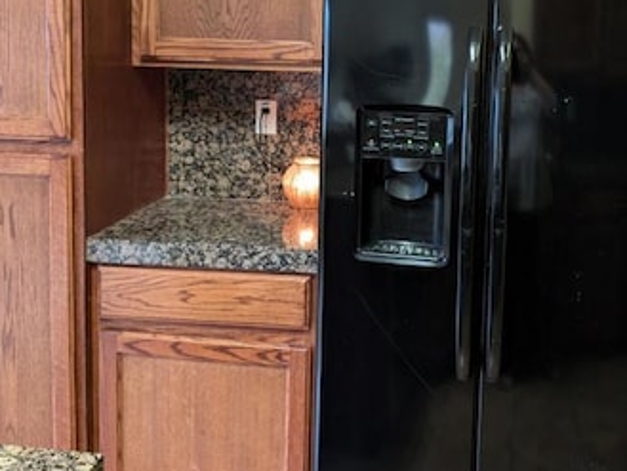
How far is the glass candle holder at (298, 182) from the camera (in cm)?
247.7
